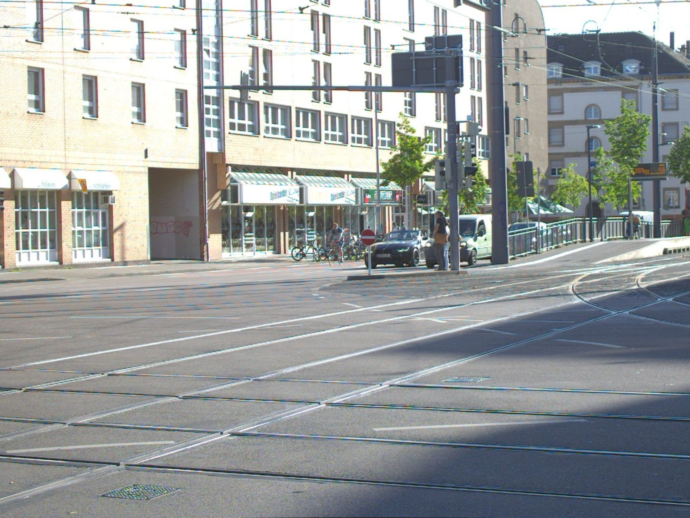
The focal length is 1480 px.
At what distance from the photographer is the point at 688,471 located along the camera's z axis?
335 inches

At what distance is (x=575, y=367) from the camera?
45.6ft

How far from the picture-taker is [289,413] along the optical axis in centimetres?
1086

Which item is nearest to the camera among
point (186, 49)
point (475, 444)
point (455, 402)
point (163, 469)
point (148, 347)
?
point (163, 469)

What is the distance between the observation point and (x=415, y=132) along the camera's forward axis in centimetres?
7946

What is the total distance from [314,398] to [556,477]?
3.89 metres

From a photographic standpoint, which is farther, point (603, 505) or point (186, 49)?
point (186, 49)

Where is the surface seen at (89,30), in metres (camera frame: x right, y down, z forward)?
(-10.45, -9.28, 60.43)

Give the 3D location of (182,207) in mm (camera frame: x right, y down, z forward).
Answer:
(-7811, -2452, 71157)

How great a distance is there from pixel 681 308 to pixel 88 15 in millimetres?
42605

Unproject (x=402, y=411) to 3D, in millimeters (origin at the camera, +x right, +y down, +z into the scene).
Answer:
(426, 1125, 10985)

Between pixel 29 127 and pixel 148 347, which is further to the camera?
pixel 29 127

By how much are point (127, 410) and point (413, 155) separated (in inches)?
2698

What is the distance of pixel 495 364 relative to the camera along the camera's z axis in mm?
14358

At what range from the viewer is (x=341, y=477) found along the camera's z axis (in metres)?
8.37

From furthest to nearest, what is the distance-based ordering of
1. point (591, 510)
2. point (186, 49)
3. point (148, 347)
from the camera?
point (186, 49) → point (148, 347) → point (591, 510)

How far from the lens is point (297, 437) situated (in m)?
9.80

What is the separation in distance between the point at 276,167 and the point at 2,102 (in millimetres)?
22539

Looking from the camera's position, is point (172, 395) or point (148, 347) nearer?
point (172, 395)

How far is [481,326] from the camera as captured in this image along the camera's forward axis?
18.8 m

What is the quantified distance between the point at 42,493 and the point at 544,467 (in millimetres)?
2854

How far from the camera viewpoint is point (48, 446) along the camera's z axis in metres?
9.61

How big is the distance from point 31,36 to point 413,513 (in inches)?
2048
